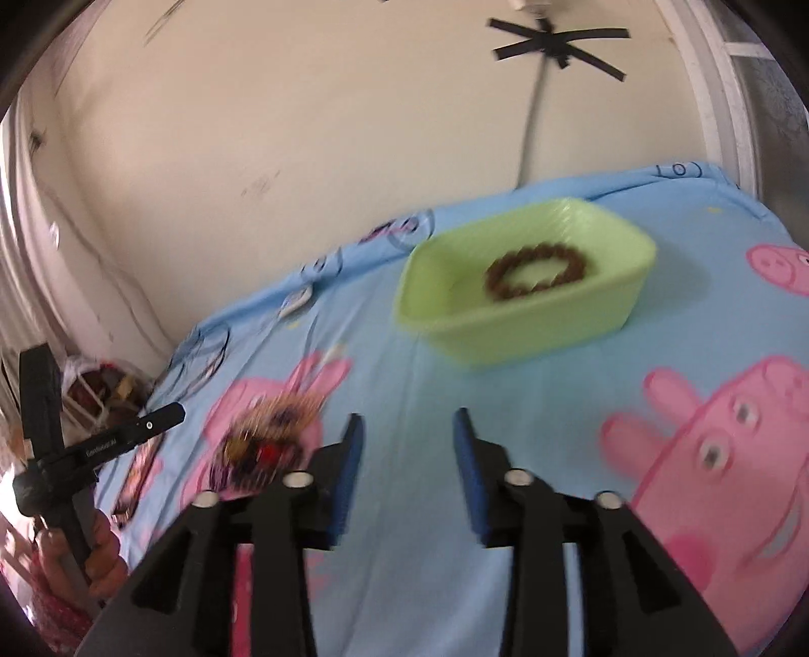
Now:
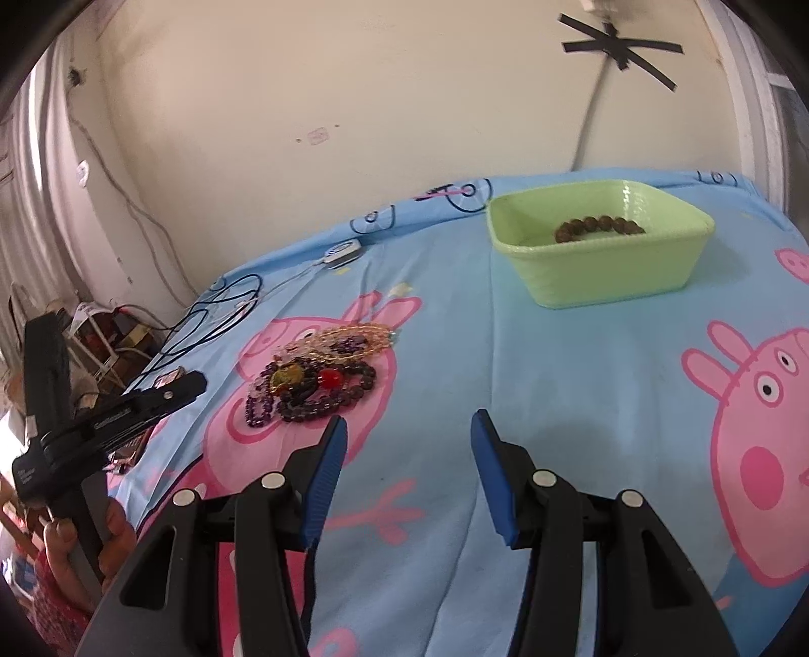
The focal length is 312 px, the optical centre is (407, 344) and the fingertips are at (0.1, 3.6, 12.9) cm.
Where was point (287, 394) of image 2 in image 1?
[236, 466]
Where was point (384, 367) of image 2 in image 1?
[312, 440]
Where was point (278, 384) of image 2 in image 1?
[230, 455]
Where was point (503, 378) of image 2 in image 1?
[407, 458]
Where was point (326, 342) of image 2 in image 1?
[268, 414]
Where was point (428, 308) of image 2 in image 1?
[356, 372]
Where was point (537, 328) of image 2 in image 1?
[451, 398]
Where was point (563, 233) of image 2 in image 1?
[492, 274]
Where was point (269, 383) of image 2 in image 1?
[223, 454]
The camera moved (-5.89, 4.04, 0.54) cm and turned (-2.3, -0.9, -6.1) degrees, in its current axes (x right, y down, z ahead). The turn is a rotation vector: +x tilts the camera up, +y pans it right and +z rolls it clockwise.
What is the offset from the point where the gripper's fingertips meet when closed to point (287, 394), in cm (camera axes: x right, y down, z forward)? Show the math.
In image 1: (236, 466)
Lens distortion: too large to triangulate
Depth: about 21.9 cm
Right of the camera: about -9.0 cm
Down from the camera: about 3.7 cm
From the fingertips = (right, down, depth) - fingertips = (-9.0, 3.7, 21.9) - (0.1, 3.6, 12.9) = (-9.1, 0.1, 9.0) cm
Is that point where the fingertips would close? no
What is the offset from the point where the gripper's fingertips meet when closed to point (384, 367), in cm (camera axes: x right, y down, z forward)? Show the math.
In image 1: (312, 440)
Lens distortion: too large to triangulate
Depth: about 21.8 cm
Right of the camera = (x - centre x) * depth / focal length = (384 - 407) * 21.8 / 312 = -1.6 cm
Down from the camera = (y - centre y) * depth / focal length = (367 - 344) * 21.8 / 312 = 1.6 cm
From the fingertips = (right, down, depth) - fingertips = (-1.6, 1.6, 21.8) - (0.1, 3.6, 12.9) = (-1.7, -2.0, 8.9) cm
Is that point where the fingertips would close? no
